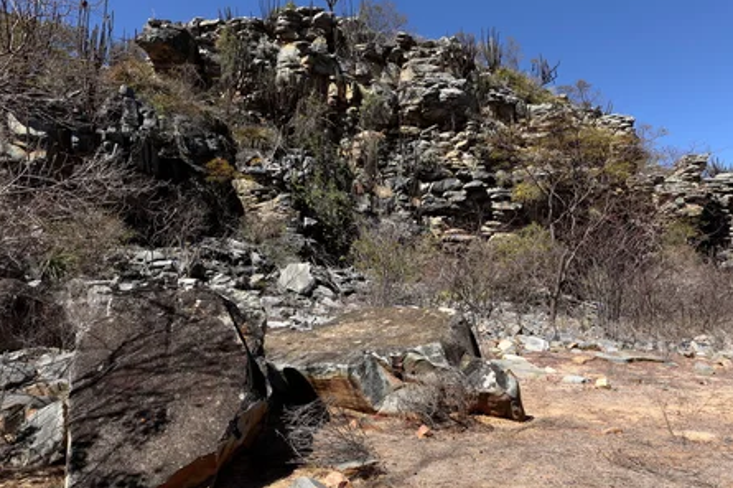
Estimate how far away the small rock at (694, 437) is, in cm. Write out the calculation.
Edge pixels: (676, 434), (716, 438)
True span ≈ 23.9 cm
Span in pixels = √((716 − 676)² + (438 − 434)²) = 40 px
Focal length ≈ 550 px
Distance from the camera = focal length × true span / span in pixels = 550 × 23.9 / 40 = 328.6 cm
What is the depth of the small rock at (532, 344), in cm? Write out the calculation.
Edge pixels: (520, 343), (549, 343)
True span ≈ 32.6 cm
Span in pixels = 549 − 520 = 29 px
Distance from the camera = focal length × true span / span in pixels = 550 × 32.6 / 29 = 618.3 cm
